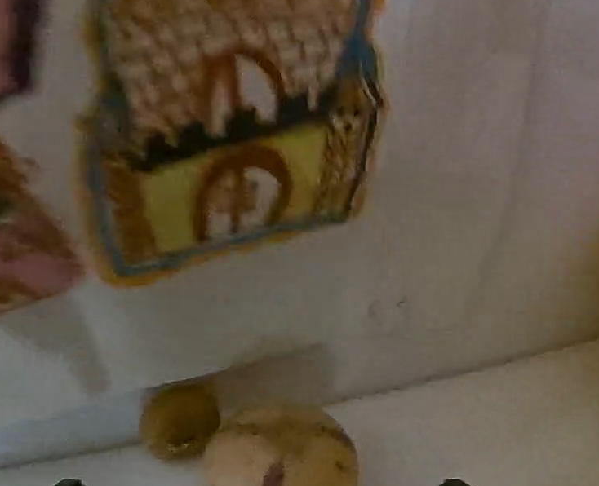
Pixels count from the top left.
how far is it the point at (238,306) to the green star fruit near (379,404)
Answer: I can't tell, because I don't see any green star fruit.
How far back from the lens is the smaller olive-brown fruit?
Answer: approx. 203 millimeters
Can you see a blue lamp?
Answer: no
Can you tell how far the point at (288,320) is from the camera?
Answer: approx. 204 millimeters
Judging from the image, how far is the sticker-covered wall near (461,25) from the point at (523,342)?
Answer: approx. 152 millimeters
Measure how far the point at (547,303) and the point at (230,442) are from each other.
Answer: approx. 153 millimeters
